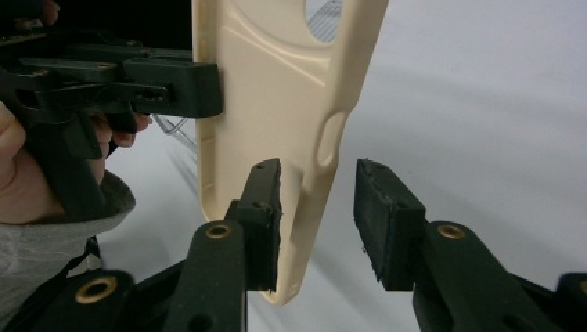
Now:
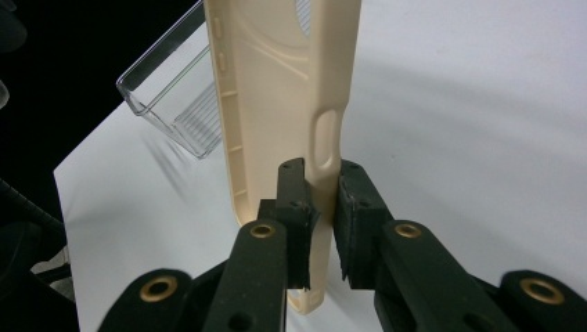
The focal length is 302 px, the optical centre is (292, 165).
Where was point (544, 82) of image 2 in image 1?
[555, 101]
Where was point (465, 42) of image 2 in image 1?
[478, 61]
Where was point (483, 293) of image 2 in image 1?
on the gripper
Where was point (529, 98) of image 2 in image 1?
[541, 117]
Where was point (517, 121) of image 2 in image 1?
[529, 138]
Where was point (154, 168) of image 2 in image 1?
[179, 181]
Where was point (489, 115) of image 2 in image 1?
[502, 133]
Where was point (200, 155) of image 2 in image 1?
hidden
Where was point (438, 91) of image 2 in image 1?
[451, 109]
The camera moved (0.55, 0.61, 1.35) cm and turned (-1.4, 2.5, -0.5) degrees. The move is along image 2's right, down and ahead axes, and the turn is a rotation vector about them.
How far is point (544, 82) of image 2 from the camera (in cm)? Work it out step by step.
Match in image 1: (555, 101)
Lens distortion: small
Without the rotation = (555, 101) rotated by (1.4, -2.5, 0.5) degrees = (535, 98)
Disparity in y = 98 - 82 = 16 px
Pixels from centre = 98 - 165 = -67 px
Depth = (focal length * move down - pixels from centre * move ahead) / disparity = (302 * 0.61 - (-67) * 1.35) / 16 = (184.22 - (-90.45)) / 16 = 274.67 / 16 = 17.2 cm
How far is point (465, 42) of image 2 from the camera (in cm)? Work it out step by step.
Match in image 1: (478, 61)
Lens distortion: small
Without the rotation = (478, 61) rotated by (1.4, -2.5, 0.5) degrees = (463, 57)
Disparity in y = 57 - 42 = 15 px
Pixels from centre = 57 - 165 = -108 px
Depth = (focal length * move down - pixels from centre * move ahead) / disparity = (302 * 0.61 - (-108) * 1.35) / 15 = (184.22 - (-145.8)) / 15 = 330.02 / 15 = 22.0 cm
